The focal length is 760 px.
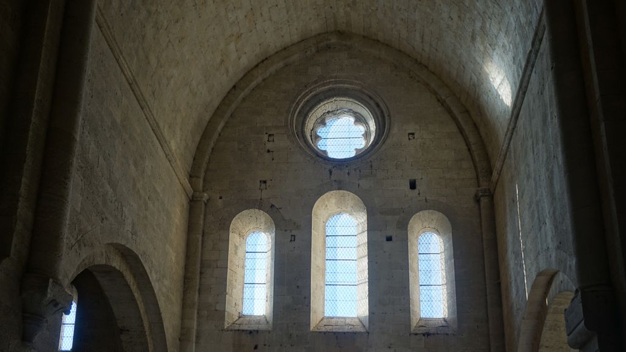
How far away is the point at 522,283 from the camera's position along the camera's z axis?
484 inches

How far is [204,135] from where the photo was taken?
1623cm

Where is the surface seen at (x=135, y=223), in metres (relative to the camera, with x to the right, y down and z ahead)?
(-2.84, 0.77, 12.19)

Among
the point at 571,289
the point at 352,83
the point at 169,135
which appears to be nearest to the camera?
the point at 571,289

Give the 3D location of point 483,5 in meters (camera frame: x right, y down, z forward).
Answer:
(2.89, -2.87, 12.89)

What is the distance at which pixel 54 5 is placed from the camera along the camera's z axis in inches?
372

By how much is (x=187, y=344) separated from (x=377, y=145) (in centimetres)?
561

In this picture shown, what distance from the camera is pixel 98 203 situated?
10555mm

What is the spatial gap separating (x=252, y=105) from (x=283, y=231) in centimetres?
306

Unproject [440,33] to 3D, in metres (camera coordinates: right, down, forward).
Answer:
(2.53, -2.82, 15.16)

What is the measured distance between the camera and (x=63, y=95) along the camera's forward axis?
364 inches

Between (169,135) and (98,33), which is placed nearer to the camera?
(98,33)

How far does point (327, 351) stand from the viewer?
14516 millimetres

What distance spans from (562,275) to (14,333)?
6.93 metres

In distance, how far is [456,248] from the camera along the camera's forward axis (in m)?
15.2

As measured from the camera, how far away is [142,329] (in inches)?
528

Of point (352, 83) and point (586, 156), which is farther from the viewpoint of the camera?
point (352, 83)

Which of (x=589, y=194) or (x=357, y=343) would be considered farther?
(x=357, y=343)

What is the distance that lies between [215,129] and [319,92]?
2.45 meters

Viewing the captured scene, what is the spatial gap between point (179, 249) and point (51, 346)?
5.98m

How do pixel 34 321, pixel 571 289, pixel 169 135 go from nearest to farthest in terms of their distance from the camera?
1. pixel 34 321
2. pixel 571 289
3. pixel 169 135

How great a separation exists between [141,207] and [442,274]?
6410mm

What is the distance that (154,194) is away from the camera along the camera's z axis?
1327 centimetres
